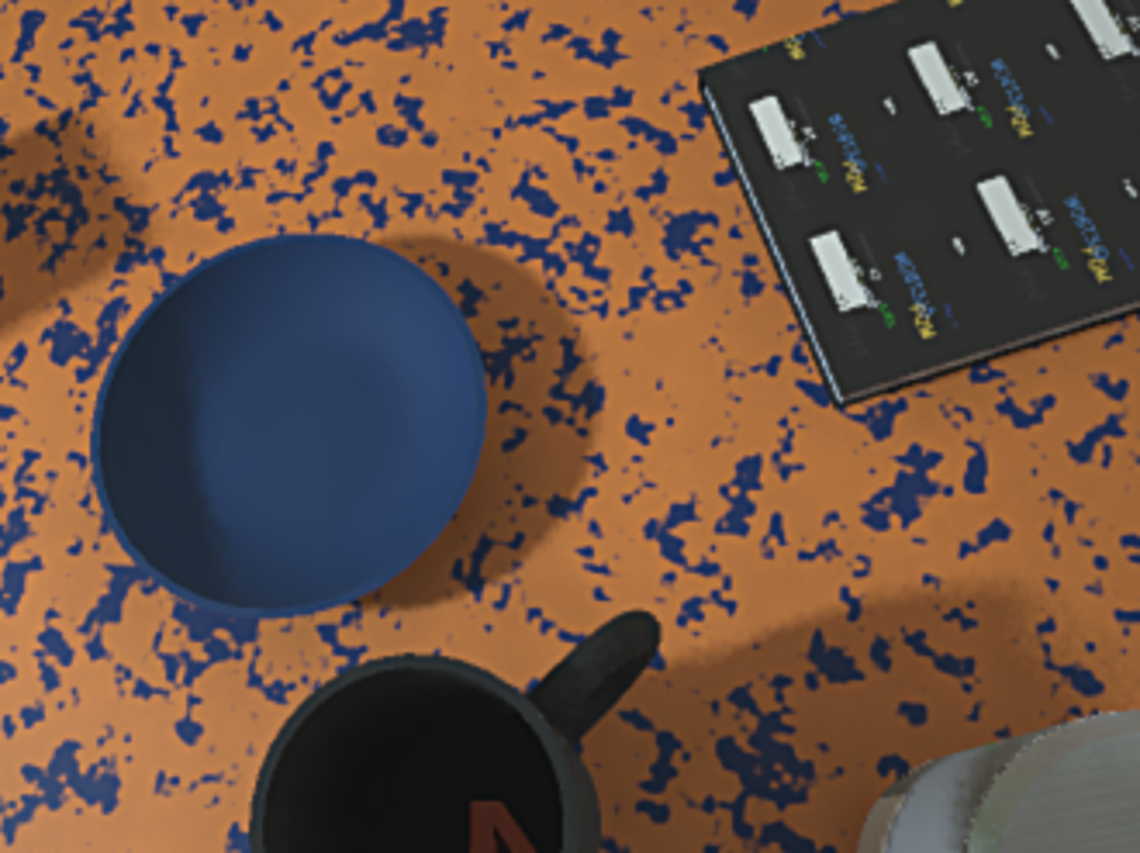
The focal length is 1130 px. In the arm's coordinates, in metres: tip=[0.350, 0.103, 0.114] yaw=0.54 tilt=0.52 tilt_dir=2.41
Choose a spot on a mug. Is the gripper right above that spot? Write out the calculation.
Mug: pixel (405, 792)
Where the gripper would land: (446, 831)
Offset right in the picture ≈ -0.011 m
Offset up in the picture ≈ 0.011 m
Picture right, in the arm's axes = (cos(yaw), sin(yaw)) = (cos(0.54), sin(0.54)) = (0.858, 0.514)
Picture up, in the arm's axes = (-sin(yaw), cos(yaw)) = (-0.514, 0.858)
Move = offset right × picture right + offset up × picture up = -0.011 × (0.858, 0.514) + 0.011 × (-0.514, 0.858) = (-0.015, 0.004) m
New position = tip + move = (0.350, 0.103) + (-0.015, 0.004) = (0.335, 0.107) m
Distance to move = √((-0.015)² + 0.004²) = 0.016 m
Lined up (within 0.02 m)? 0.016 < 0.02, so yes
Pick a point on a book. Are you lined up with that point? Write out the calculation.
Book: pixel (1045, 146)
Where the gripper would land: (446, 831)
Offset right in the picture ≈ 0.185 m
Offset up in the picture ≈ 0.202 m
Picture right, in the arm's axes = (cos(yaw), sin(yaw)) = (cos(0.54), sin(0.54)) = (0.858, 0.514)
Picture up, in the arm's axes = (-sin(yaw), cos(yaw)) = (-0.514, 0.858)
Move = offset right × picture right + offset up × picture up = 0.185 × (0.858, 0.514) + 0.202 × (-0.514, 0.858) = (0.055, 0.268) m
New position = tip + move = (0.350, 0.103) + (0.055, 0.268) = (0.405, 0.371) m
Distance to move = √(0.055² + 0.268²) = 0.274 m
Lined up (within 0.02 m)? 0.274 ≥ 0.02, so no
